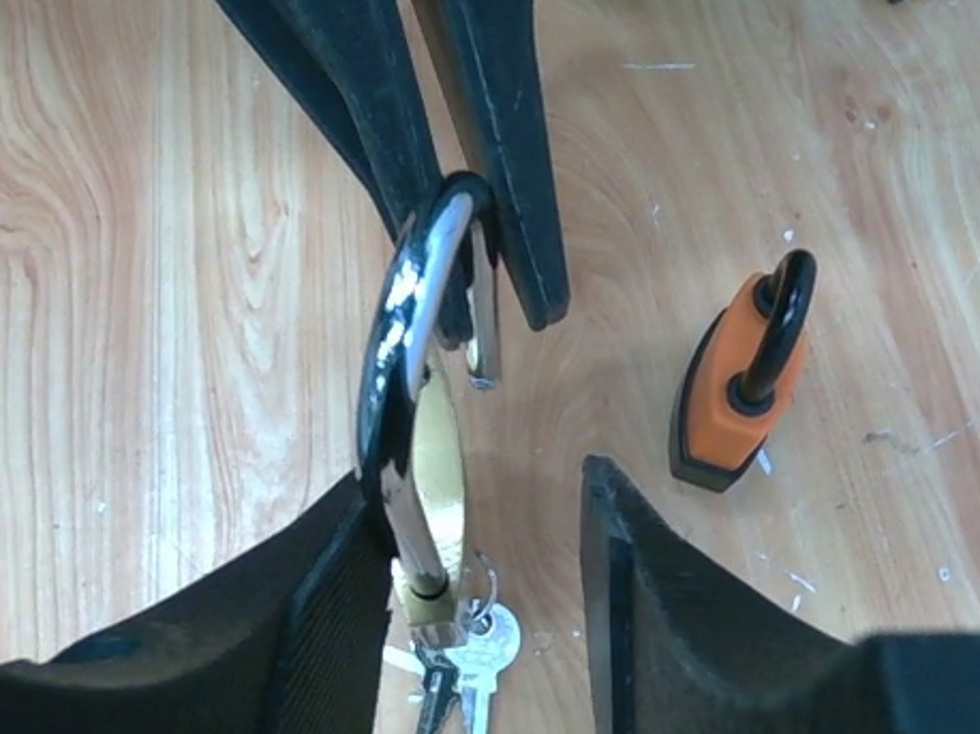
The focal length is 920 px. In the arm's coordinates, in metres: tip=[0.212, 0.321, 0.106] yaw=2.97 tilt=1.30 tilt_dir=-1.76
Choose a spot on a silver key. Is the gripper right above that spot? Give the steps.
Silver key: pixel (482, 658)
Spot straight below the gripper: (479, 588)
Error right in the picture ≈ 0.001 m
Error up in the picture ≈ -0.017 m
Picture right, in the arm's axes = (cos(yaw), sin(yaw)) = (cos(2.97), sin(2.97)) = (-0.985, 0.171)
Picture up, in the arm's axes = (-sin(yaw), cos(yaw)) = (-0.171, -0.985)
Move = error right × picture right + error up × picture up = 0.001 × (-0.985, 0.171) + (-0.017) × (-0.171, -0.985) = (0.002, 0.017) m
New position = tip + move = (0.212, 0.321) + (0.002, 0.017) = (0.214, 0.338) m
Distance to move = √(0.002² + 0.017²) = 0.017 m
Lined up (within 0.02 m)? 0.017 < 0.02, so yes
